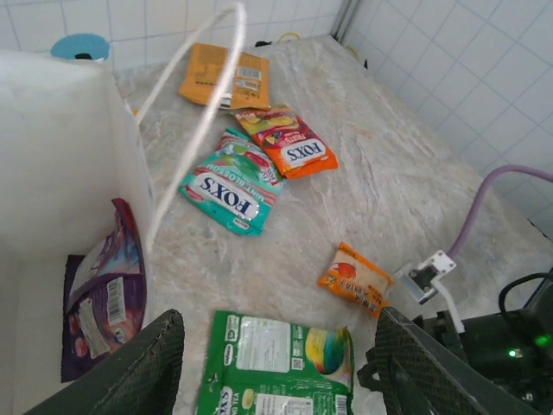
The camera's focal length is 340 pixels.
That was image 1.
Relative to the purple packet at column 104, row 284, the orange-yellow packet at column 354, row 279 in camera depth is farther.
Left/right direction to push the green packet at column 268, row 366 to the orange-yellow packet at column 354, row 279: right.
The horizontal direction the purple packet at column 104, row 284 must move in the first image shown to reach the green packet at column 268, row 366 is right.
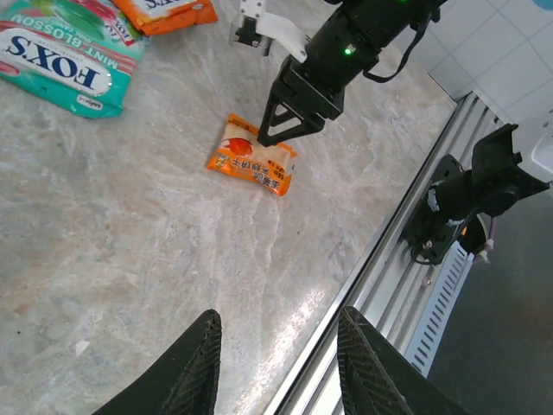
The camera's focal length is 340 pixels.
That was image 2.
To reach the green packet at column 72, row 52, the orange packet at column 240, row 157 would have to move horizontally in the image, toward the left.
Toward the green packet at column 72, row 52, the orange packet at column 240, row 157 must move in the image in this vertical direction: up.
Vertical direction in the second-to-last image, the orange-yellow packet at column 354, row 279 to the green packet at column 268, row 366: down.
